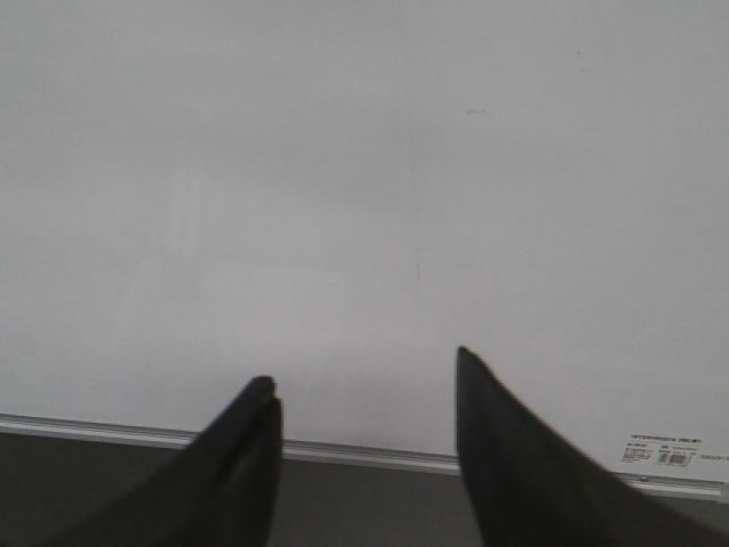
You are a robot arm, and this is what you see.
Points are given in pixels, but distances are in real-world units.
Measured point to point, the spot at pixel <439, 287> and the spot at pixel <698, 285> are 14.5 cm apart.
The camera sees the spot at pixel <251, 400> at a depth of 10.1 cm.
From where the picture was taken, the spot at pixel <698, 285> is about 32.0 cm away.
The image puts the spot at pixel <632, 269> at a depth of 31.7 cm.
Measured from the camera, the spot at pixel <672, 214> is 30.2 cm away.
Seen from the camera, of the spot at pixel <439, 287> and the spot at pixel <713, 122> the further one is the spot at pixel <439, 287>.
